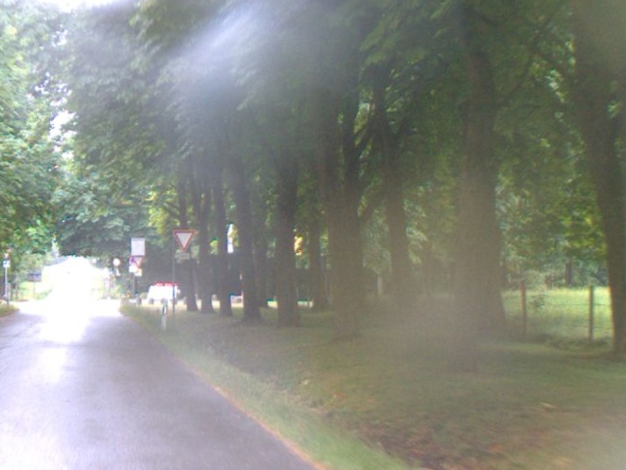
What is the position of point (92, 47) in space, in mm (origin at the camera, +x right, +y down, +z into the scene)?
(-5196, -4217, 35804)

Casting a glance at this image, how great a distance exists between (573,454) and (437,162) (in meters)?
30.7

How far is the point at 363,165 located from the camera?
199ft

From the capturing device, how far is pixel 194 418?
16.6 meters

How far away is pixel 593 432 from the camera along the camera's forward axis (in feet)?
54.3

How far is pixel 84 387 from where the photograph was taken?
70.5 feet

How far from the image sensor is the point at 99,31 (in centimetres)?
3770

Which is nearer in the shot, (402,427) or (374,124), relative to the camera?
(402,427)

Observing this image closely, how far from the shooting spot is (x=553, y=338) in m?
37.5

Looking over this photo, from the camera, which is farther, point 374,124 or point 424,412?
point 374,124

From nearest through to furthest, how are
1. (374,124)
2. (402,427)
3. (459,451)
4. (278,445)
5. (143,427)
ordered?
(278,445), (143,427), (459,451), (402,427), (374,124)

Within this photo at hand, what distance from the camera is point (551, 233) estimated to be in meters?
38.3

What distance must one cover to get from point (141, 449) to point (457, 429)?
5805 mm

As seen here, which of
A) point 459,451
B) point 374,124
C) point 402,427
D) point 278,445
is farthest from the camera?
point 374,124

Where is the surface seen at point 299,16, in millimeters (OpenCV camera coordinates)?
(-288, -4038, 30071)

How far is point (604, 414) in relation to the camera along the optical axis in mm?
17765

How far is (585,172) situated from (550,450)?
2027 cm

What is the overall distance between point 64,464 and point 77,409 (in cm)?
528

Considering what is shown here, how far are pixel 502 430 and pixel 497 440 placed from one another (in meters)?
0.38

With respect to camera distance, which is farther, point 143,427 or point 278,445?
point 143,427

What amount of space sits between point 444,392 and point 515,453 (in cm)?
621

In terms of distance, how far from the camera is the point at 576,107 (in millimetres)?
33338

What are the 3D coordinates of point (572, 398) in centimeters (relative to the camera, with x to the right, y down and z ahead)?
(327, 199, 2011)
